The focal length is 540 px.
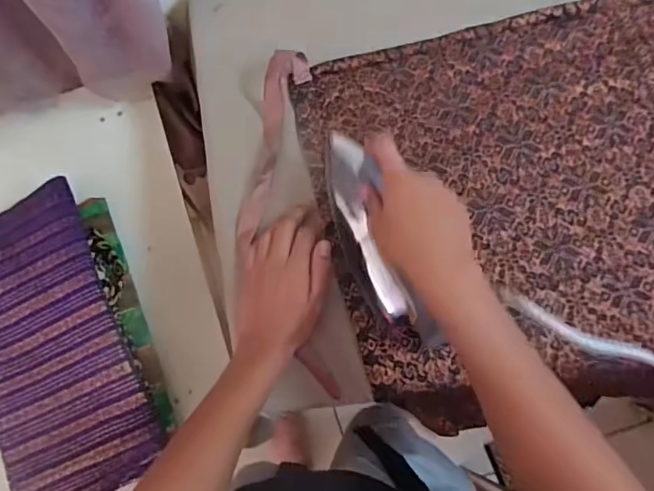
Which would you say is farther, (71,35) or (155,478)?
(71,35)

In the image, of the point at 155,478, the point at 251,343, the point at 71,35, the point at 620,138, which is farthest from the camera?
the point at 620,138

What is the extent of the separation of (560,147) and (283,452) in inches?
35.04

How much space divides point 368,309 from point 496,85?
281 mm

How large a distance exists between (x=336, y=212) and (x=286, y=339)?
14.9 centimetres

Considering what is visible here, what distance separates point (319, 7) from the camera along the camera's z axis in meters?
0.641

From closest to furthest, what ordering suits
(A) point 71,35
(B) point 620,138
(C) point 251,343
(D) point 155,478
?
(D) point 155,478 < (C) point 251,343 < (A) point 71,35 < (B) point 620,138

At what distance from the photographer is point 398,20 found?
0.672m

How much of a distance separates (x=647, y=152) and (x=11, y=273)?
69.9 centimetres

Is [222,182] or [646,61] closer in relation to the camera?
[222,182]

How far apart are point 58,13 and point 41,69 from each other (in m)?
0.116

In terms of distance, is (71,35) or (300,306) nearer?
(300,306)

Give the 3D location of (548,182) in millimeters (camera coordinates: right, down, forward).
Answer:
(221, -65, 581)

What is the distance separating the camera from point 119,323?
0.576 meters

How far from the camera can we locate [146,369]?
601mm

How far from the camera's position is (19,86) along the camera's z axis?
23.03 inches

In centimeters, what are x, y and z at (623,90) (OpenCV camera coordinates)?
(30.8, -16.5, 61.0)

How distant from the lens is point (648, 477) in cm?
140.0

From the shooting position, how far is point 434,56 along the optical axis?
60.1 centimetres

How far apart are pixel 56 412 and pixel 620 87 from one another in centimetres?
69.9

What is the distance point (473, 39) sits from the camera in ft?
1.999

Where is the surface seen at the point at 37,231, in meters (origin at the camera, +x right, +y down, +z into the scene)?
(-0.339, -0.017, 0.584)

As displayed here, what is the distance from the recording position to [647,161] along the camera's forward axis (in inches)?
23.45
